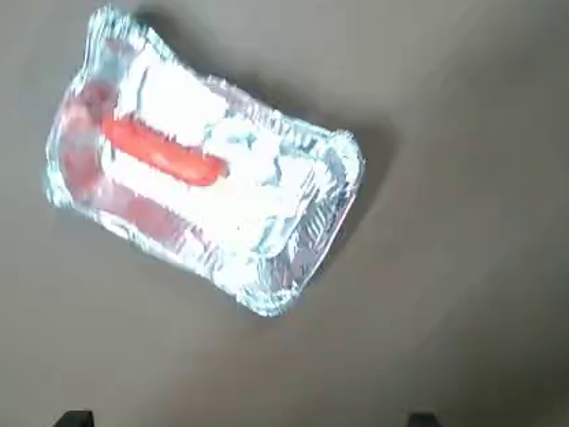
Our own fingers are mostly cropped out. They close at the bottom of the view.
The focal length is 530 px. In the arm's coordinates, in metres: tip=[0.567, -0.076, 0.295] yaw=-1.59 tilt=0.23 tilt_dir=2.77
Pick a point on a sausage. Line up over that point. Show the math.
Sausage: at (188, 164)
Where the gripper would land: (306, 194)
Offset right in the image ~ -0.095 m
Offset up in the image ~ 0.021 m
Image right, in the arm's axes = (cos(yaw), sin(yaw)) = (cos(-1.59), sin(-1.59)) = (-0.019, -1.000)
Image up, in the arm's axes = (-sin(yaw), cos(yaw)) = (1.000, -0.019)
Move = offset right * image right + offset up * image up = -0.095 * (-0.019, -1.000) + 0.021 * (1.000, -0.019) = (0.023, 0.095) m
Goal = tip + move = (0.567, -0.076) + (0.023, 0.095) = (0.590, 0.019) m
Length of the move = sqrt(0.023**2 + 0.095**2) = 0.098 m
Lined up to begin with (within 0.02 m)? 0.098 >= 0.02, so no
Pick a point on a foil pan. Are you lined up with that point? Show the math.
Foil pan: at (220, 185)
Where the gripper would land: (306, 194)
Offset right in the image ~ -0.070 m
Offset up in the image ~ 0.004 m
Image right, in the arm's axes = (cos(yaw), sin(yaw)) = (cos(-1.59), sin(-1.59)) = (-0.019, -1.000)
Image up, in the arm's axes = (-sin(yaw), cos(yaw)) = (1.000, -0.019)
Move = offset right * image right + offset up * image up = -0.070 * (-0.019, -1.000) + 0.004 * (1.000, -0.019) = (0.005, 0.070) m
Goal = tip + move = (0.567, -0.076) + (0.005, 0.070) = (0.572, -0.006) m
Length of the move = sqrt(0.005**2 + 0.070**2) = 0.070 m
Lined up (within 0.02 m)? 0.070 >= 0.02, so no
